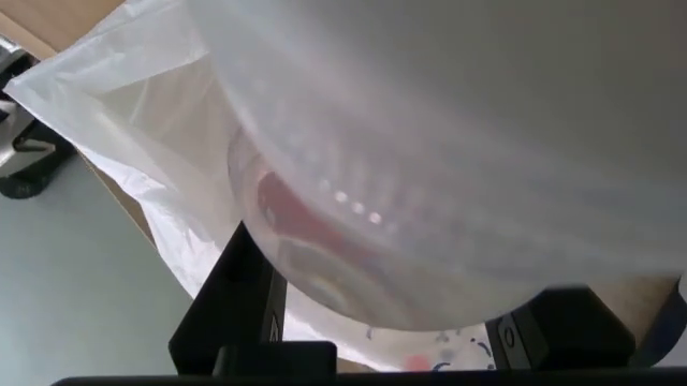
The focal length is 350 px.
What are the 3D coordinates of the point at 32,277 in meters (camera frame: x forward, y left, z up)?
(1.281, 1.144, -0.316)

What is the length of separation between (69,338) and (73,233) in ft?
1.309

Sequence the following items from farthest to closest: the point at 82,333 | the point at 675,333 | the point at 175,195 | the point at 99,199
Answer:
the point at 99,199 > the point at 82,333 > the point at 675,333 > the point at 175,195

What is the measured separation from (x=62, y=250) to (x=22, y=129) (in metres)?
0.459

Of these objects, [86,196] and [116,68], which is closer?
[116,68]

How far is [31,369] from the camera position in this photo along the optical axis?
3.669 ft

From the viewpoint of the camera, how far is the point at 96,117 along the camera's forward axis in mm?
150

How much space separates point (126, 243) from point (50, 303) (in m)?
0.320

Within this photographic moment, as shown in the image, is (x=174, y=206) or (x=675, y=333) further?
(x=675, y=333)

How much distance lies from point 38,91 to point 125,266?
1.271 meters

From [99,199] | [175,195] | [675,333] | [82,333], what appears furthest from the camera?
[99,199]

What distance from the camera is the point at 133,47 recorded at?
14.8cm

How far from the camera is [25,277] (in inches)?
50.68

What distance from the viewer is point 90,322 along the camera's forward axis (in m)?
1.145

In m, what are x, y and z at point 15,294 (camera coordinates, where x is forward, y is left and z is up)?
(1.262, 1.189, -0.374)

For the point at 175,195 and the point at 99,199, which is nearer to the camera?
the point at 175,195

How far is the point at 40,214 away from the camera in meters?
1.403

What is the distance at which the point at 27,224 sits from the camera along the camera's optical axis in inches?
54.94

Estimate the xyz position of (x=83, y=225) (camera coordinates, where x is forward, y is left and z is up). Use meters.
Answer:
(1.334, 0.996, -0.131)

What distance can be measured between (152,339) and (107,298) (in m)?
0.250

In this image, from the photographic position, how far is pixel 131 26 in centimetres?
14.5

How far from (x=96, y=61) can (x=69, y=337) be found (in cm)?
137.2

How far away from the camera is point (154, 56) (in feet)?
0.490
